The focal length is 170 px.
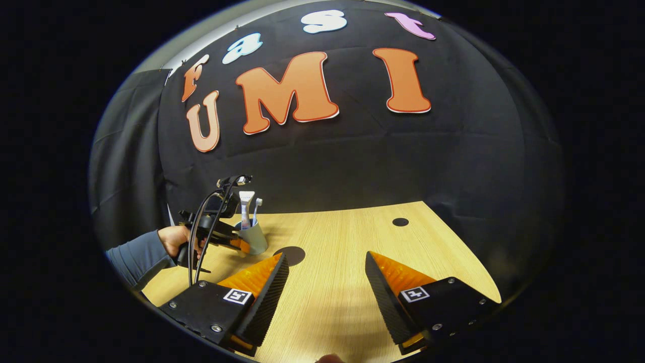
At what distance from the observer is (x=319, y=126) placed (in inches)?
19.40

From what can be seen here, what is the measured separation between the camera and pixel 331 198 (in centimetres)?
61.4

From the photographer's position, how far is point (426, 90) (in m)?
0.36

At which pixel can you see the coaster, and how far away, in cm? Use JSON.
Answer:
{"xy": [292, 254], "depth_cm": 39.4}

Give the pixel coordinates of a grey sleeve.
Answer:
[136,259]

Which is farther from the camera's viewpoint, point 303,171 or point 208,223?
point 303,171

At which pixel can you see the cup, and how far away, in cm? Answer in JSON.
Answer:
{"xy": [252, 237], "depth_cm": 39.5}

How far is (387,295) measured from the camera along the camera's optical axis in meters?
0.07

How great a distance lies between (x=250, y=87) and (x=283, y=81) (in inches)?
5.53

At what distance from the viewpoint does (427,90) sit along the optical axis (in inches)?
14.18

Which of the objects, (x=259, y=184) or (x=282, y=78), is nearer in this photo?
(x=282, y=78)

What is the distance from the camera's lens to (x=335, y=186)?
587 millimetres

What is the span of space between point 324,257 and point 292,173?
35.7cm

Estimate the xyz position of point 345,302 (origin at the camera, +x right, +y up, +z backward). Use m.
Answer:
(0.042, -0.247, -0.227)

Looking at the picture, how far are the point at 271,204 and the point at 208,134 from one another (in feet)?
1.57

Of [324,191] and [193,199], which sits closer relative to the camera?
[324,191]

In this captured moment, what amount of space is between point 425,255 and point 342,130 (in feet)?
1.55

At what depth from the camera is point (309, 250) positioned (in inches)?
16.10

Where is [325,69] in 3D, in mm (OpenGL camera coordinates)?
(7, 430, -393)

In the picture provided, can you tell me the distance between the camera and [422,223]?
431 mm
